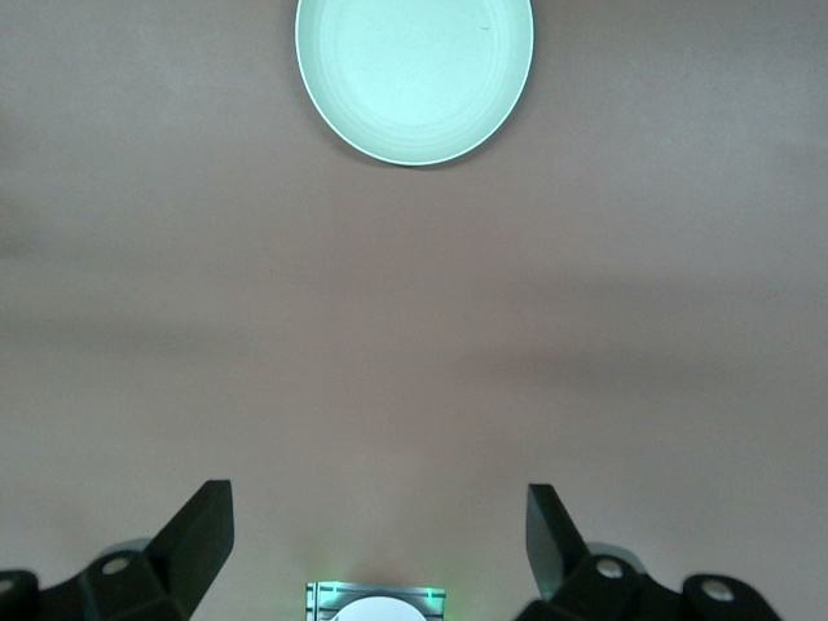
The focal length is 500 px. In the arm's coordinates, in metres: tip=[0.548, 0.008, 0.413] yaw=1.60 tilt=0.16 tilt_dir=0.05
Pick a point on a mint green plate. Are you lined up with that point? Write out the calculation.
Mint green plate: at (415, 80)
Going straight down, the gripper lands at: (402, 266)
Gap right in the picture ≈ 0.018 m
Gap up in the picture ≈ 0.190 m
Picture right, in the arm's axes = (cos(yaw), sin(yaw)) = (cos(1.60), sin(1.60)) = (-0.029, 1.000)
Picture up, in the arm's axes = (-sin(yaw), cos(yaw)) = (-1.000, -0.029)
Move = gap right · picture right + gap up · picture up = 0.018 · (-0.029, 1.000) + 0.190 · (-1.000, -0.029) = (-0.191, 0.012) m
Target = tip + move = (0.548, 0.008) + (-0.191, 0.012) = (0.357, 0.020) m
Length of the move = √((-0.191)² + 0.012²) = 0.191 m
Lined up (within 0.02 m)? 0.191 ≥ 0.02, so no
